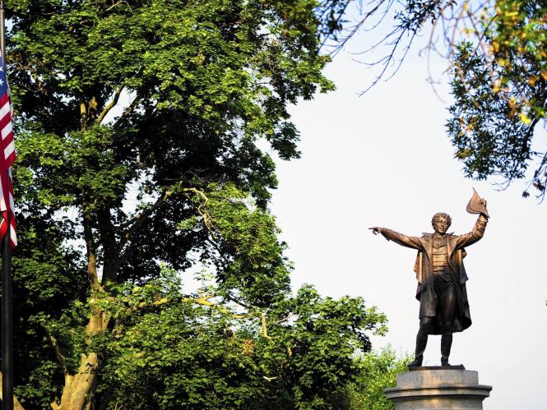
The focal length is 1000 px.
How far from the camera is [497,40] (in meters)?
10.6

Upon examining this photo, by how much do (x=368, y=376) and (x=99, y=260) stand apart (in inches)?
336

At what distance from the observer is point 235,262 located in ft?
87.3

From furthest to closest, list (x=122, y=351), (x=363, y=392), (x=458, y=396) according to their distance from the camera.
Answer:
(x=363, y=392), (x=122, y=351), (x=458, y=396)

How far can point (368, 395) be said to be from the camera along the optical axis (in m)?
52.6

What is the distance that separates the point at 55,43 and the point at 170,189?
4976mm

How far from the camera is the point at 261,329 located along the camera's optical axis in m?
26.4

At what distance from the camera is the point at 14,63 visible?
2712cm

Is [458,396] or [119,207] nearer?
[458,396]

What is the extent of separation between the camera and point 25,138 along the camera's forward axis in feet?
84.0

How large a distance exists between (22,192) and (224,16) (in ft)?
25.1

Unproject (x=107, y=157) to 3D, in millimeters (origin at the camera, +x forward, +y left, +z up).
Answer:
(26236, 4371, 1255)

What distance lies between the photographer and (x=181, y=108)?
2539 centimetres

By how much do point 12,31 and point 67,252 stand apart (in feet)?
21.3

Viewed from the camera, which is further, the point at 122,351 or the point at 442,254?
the point at 122,351

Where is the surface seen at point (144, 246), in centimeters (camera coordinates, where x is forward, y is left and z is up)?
(2973, 385, -122)

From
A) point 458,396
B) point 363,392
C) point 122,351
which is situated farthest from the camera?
point 363,392

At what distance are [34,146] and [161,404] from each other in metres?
7.25

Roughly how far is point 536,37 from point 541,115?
2.71 feet

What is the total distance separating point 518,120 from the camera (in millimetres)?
15053

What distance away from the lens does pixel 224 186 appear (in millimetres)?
27288

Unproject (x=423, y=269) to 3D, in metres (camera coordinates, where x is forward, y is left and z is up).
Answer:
(15.72, -2.35, -1.01)

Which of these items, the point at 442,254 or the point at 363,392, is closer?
the point at 442,254
